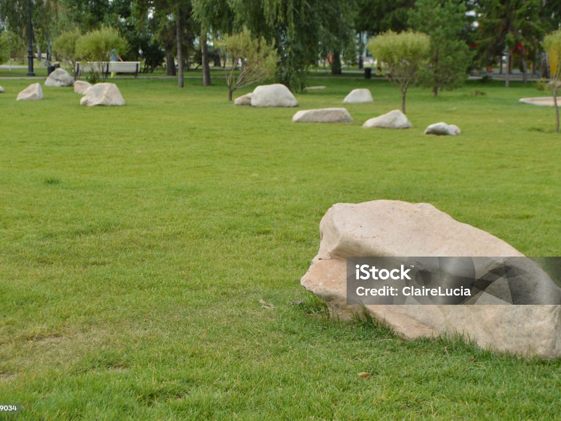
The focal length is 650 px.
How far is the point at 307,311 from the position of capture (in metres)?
4.93

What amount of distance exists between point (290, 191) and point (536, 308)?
560cm

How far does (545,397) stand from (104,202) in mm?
6163

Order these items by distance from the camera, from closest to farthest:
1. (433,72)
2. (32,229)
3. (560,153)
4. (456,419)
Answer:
(456,419), (32,229), (560,153), (433,72)

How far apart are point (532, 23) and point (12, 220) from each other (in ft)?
110

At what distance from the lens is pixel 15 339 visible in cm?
431

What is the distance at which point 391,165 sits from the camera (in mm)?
11620

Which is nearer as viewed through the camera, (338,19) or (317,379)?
(317,379)

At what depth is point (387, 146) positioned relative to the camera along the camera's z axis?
14.1 m

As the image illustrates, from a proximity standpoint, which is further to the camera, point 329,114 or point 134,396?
point 329,114

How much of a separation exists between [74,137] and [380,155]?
6769mm

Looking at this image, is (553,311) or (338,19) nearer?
(553,311)

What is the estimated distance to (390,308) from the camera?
4.40 m

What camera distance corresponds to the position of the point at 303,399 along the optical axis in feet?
11.5

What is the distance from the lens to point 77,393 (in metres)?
3.49

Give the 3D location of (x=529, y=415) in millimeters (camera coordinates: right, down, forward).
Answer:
(1297, 1064, 3382)

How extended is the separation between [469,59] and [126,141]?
774 inches

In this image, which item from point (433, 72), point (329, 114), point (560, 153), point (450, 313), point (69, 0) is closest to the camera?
point (450, 313)

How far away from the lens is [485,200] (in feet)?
29.4

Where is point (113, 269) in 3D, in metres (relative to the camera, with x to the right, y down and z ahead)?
(-1.50, 0.53, 5.87)

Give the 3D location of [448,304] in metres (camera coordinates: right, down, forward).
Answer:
(1.08, 0.60, 4.17)

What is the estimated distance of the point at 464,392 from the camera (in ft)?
11.8

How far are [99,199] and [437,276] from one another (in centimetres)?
546
